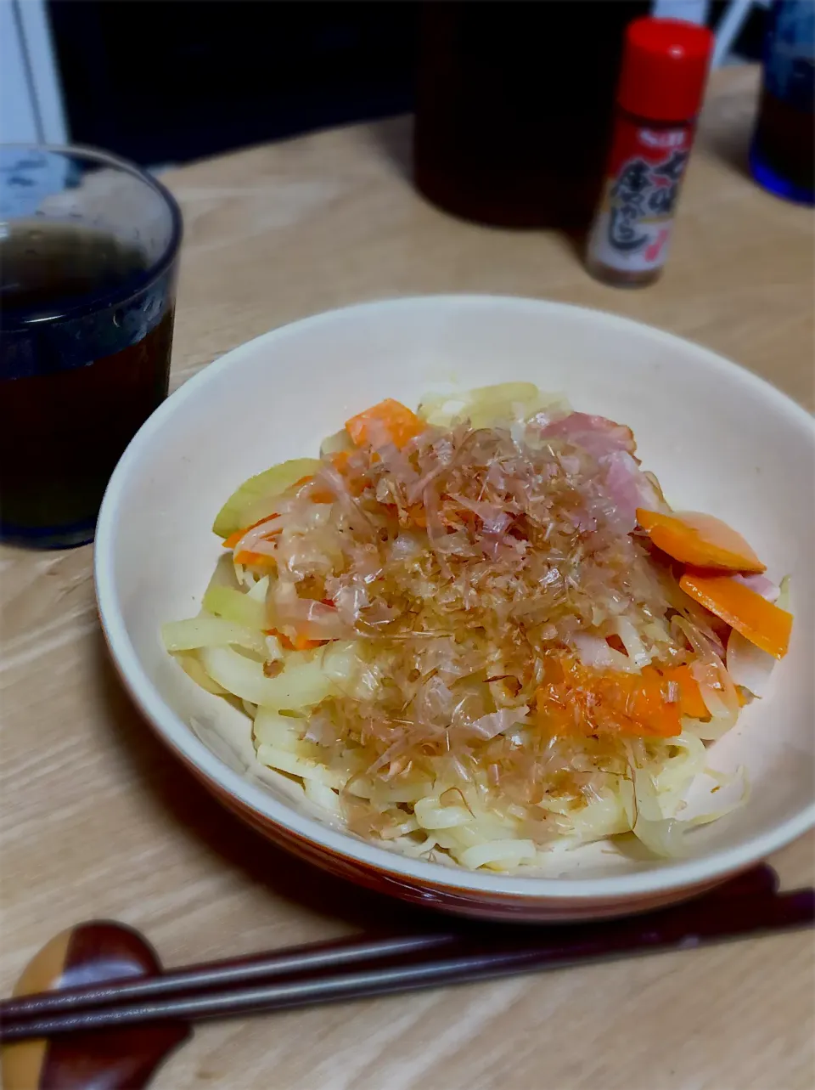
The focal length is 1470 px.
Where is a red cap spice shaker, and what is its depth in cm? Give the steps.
Position in the image: (649, 147)
Endpoints: (619, 285), (676, 19)
Span in pixels = √((676 - 619)² + (285 - 19)²) = 272 px
Real span ≈ 8.4 cm
Depth = focal length · real span / span in pixels = 1470 · 8.4 / 272 = 45.4 cm
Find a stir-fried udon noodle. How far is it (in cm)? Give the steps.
Position in the image: (481, 631)
Endpoints: (211, 588), (765, 674)
Span in pixels = √((765 - 211)² + (674 - 588)²) = 561 px
Real span ≈ 12.9 cm
Depth = focal length · real span / span in pixels = 1470 · 12.9 / 561 = 33.8 cm
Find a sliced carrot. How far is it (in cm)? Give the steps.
Position in the image: (606, 702)
Endpoints: (537, 692), (681, 712)
Span in pixels = √((681 - 537)² + (712 - 692)²) = 145 px
Real span ≈ 3.2 cm
Depth = focal length · real span / span in pixels = 1470 · 3.2 / 145 = 32.4 cm
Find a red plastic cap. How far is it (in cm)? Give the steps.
Position in the image: (665, 69)
Endpoints: (650, 119), (677, 19)
Span in pixels = √((677 - 650)² + (119 - 19)²) = 104 px
Real span ≈ 3.1 cm
Depth = focal length · real span / span in pixels = 1470 · 3.1 / 104 = 43.8 cm
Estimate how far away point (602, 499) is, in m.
0.361
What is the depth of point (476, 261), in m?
0.507
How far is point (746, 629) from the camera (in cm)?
34.3
